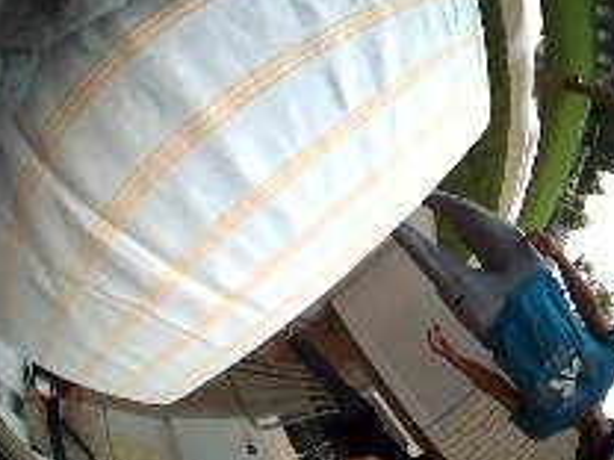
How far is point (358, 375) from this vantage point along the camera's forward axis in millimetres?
2952

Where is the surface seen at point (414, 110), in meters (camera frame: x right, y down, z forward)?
(0.102, -0.110, 0.174)

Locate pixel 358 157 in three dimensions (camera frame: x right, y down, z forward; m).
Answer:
(0.044, -0.060, 0.178)

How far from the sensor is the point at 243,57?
99mm

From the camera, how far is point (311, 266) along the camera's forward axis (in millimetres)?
232

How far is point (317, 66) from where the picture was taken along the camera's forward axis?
0.118 metres

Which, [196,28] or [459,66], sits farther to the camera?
[459,66]

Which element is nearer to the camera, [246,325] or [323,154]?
[323,154]

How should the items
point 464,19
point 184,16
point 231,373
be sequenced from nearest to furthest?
point 184,16 < point 464,19 < point 231,373

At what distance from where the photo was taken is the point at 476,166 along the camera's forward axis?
5.292 feet

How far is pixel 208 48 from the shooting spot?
0.088 metres

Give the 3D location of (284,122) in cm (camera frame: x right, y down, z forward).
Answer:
(-1.5, -7.0, 13.4)

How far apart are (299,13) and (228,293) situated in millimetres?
226

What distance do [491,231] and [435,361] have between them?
860mm

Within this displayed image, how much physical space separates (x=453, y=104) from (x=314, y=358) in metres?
1.667

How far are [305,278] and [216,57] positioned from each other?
0.692 ft

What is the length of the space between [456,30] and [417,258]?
1.065m

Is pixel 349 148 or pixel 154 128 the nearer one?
pixel 154 128

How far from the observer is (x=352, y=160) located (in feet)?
0.582

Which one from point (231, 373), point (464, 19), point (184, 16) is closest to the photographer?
point (184, 16)

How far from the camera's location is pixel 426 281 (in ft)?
4.672

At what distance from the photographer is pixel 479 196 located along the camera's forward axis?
1.975m

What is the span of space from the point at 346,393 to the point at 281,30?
5.493 ft
